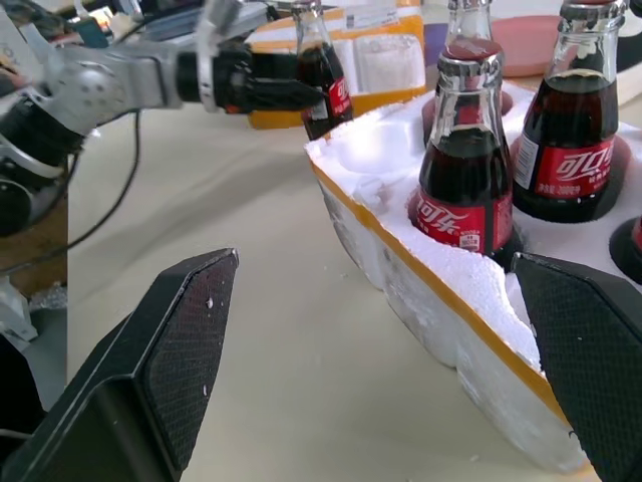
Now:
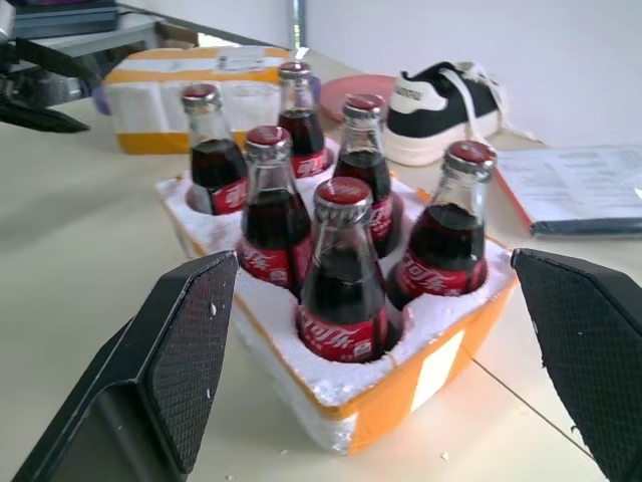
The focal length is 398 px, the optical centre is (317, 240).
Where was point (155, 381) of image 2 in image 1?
on the gripper
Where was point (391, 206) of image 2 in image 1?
[612, 148]
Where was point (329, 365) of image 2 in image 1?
hidden
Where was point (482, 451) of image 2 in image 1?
out of view
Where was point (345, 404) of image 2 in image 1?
hidden
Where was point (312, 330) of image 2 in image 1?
hidden
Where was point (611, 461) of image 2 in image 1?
on the gripper
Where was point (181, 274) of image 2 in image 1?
on the gripper
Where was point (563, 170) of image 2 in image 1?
out of view
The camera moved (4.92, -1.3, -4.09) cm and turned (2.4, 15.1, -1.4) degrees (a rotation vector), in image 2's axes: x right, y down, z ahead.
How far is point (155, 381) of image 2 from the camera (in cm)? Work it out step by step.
In image 1: it moves with the camera, so can't triangulate
Depth by eye ≈ 5.7 cm
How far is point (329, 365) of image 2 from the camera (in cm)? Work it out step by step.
In image 1: hidden, so can't triangulate
Depth by eye ≈ 20.7 cm
